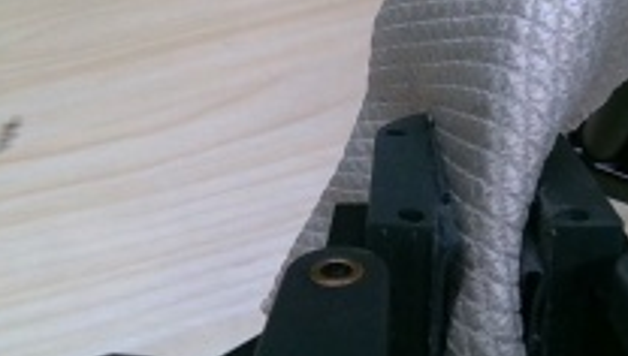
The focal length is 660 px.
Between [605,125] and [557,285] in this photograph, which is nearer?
[557,285]

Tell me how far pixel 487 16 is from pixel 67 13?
23.0 cm

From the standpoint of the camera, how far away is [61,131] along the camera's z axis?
24.7 centimetres

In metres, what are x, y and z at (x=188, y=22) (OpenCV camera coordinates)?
(-0.049, -0.063, 0.269)

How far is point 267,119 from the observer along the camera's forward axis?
0.242 metres

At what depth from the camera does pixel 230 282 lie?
21.3 cm

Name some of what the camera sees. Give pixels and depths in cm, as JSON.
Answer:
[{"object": "white textured cloth", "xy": [523, 61], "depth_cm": 8.3}]

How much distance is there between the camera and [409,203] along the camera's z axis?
79 mm

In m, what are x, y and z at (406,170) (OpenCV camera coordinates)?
(0.012, -0.001, 0.086)

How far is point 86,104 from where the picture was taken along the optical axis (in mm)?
252

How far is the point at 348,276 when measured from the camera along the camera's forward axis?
7.0cm

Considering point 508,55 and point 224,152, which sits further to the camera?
point 224,152

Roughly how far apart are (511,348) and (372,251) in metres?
0.022

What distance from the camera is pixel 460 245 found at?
0.271ft

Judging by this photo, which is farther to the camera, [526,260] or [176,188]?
[176,188]

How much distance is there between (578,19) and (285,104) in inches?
6.64

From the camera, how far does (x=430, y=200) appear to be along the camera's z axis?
8.0 centimetres
